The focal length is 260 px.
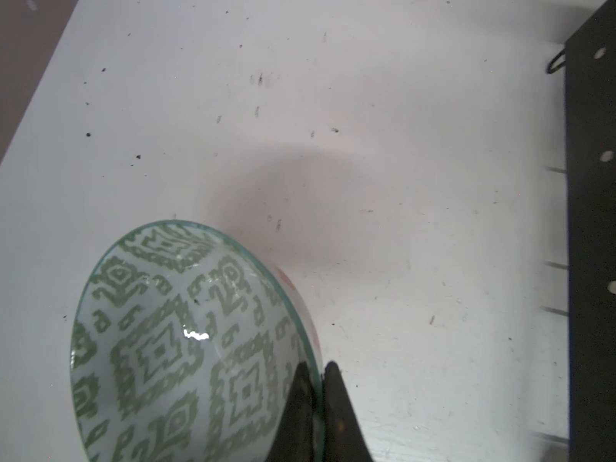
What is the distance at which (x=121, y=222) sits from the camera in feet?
0.82

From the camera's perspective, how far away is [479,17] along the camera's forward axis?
0.963 ft

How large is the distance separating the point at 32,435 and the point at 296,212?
26.9 cm

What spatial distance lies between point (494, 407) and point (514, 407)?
17 mm

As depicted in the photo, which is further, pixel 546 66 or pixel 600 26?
pixel 546 66

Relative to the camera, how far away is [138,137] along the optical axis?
10.57 inches

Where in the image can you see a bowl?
(187, 347)

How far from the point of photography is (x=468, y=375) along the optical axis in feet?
0.71

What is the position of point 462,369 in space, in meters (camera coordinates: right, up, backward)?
(0.130, -0.108, -0.216)

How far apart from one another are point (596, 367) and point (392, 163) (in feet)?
0.68

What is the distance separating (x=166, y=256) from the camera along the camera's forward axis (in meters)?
0.13

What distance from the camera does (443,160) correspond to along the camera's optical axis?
25.6 cm

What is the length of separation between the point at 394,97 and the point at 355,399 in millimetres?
275

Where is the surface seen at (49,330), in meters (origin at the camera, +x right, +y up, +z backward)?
(-0.222, -0.080, -0.230)

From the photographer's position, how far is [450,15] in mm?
295

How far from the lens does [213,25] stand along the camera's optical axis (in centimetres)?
29.8

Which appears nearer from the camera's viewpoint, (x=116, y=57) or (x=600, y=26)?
(x=600, y=26)
